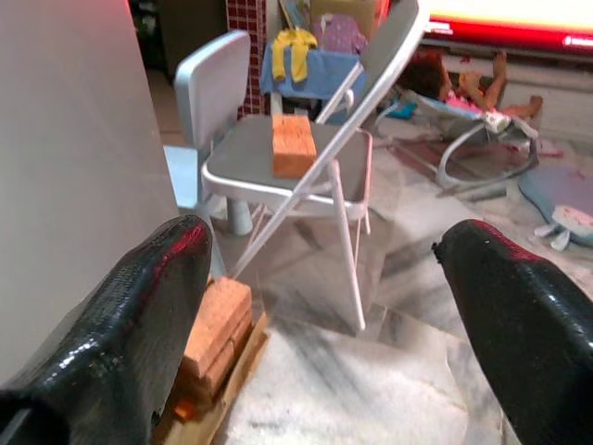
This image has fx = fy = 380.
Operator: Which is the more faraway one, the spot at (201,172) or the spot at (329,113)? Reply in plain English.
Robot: The spot at (329,113).
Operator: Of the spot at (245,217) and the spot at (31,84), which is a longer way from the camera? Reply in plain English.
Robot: The spot at (245,217), I'd say.
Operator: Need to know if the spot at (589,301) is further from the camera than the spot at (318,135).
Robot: no
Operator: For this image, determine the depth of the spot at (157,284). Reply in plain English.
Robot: Depth: 6.9 centimeters.
